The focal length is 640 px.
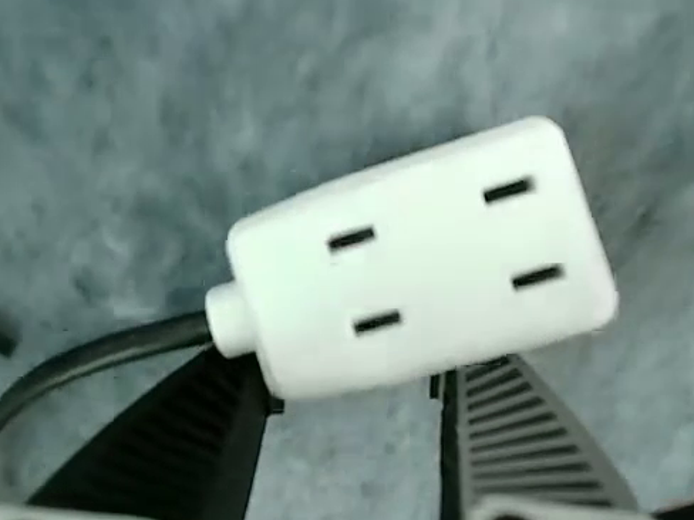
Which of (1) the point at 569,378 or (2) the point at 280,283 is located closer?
(2) the point at 280,283

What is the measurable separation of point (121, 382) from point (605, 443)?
0.112 metres

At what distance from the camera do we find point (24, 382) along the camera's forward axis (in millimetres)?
113

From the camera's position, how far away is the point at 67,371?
0.111 meters

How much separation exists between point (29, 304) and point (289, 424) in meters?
0.058

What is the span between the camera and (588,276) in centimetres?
8.9

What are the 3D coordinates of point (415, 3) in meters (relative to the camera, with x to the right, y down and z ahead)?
(0.009, -0.034, 0.086)

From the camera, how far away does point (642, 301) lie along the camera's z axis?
129 millimetres

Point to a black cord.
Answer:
(78, 375)

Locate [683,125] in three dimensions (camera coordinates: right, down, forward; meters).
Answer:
(0.053, -0.021, 0.105)

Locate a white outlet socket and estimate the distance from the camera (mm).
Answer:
[418, 256], 89 mm

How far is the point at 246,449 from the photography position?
0.106 metres

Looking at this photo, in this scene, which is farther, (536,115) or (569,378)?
(569,378)

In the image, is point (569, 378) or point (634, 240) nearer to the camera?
point (634, 240)

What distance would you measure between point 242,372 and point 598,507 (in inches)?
2.24

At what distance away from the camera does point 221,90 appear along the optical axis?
89mm

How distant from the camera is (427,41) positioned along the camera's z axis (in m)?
0.090

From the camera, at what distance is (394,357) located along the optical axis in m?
0.093

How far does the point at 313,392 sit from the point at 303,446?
0.170 ft
